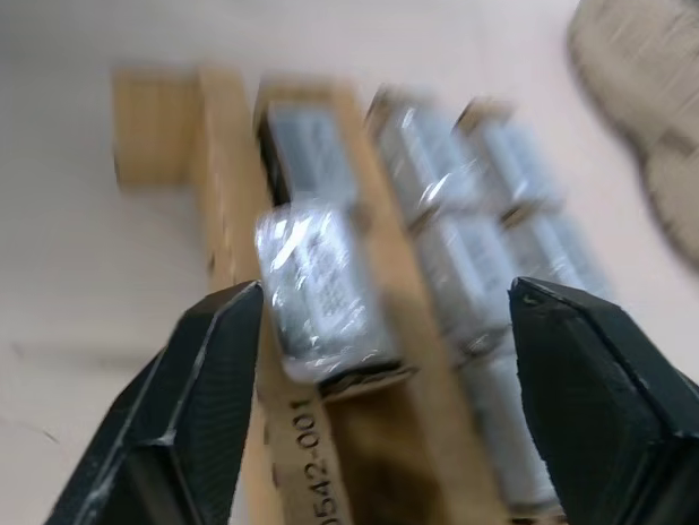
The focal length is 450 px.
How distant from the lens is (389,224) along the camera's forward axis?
0.511ft

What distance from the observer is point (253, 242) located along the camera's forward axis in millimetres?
131

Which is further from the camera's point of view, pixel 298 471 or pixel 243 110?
pixel 243 110

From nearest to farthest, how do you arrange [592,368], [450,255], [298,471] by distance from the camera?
[592,368] → [298,471] → [450,255]

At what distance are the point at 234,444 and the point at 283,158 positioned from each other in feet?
0.289

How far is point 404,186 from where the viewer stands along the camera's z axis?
16.5 cm

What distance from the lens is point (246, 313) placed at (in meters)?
0.092

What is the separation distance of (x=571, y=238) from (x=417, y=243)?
0.211 feet

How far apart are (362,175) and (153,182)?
0.256 feet

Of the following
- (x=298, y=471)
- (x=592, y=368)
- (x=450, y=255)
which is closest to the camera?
(x=592, y=368)

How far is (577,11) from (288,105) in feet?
1.107

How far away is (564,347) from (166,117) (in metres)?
0.133

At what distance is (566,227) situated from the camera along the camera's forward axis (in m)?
0.176

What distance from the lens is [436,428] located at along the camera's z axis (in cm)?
12.8

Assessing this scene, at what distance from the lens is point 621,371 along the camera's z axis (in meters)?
0.064

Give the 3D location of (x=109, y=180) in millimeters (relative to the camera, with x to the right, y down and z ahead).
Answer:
(-89, -31, 164)

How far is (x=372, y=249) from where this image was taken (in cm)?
14.8

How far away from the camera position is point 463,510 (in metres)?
0.120

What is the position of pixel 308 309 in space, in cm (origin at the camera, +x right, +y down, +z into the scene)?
(-1.0, 1.1, 10.5)

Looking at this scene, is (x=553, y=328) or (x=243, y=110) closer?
(x=553, y=328)

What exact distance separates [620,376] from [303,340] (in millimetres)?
62

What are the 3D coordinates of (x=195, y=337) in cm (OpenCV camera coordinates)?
(-2.4, 1.2, 7.0)

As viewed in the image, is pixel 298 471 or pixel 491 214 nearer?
pixel 298 471
